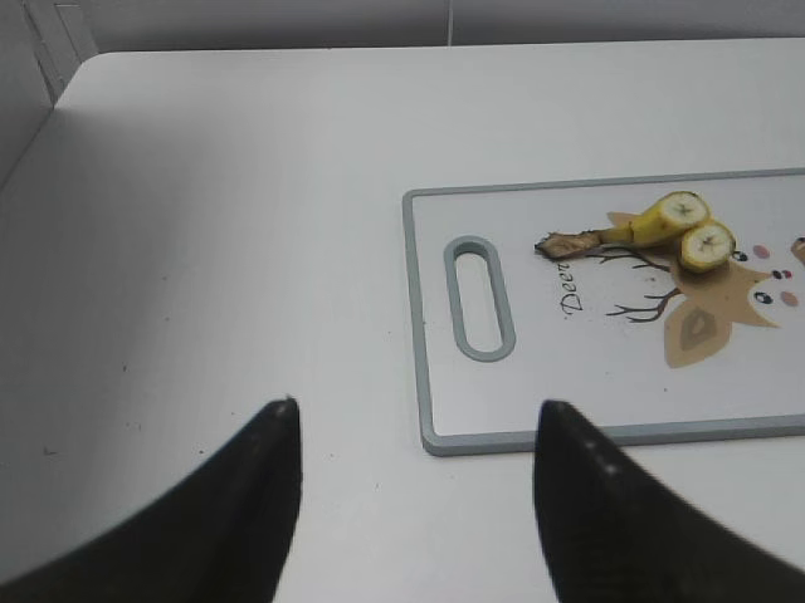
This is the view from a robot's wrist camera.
[request] In gripper-forward terms, how far away is the board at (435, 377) from the tips? Use a full sentence.
[reply] The remaining forward travel before the fingers are even with the board is 0.244 metres.
[request] Should you shift left or right to be lined up with the board? Use a full sentence.
[reply] Relative to the gripper, the board is on the right.
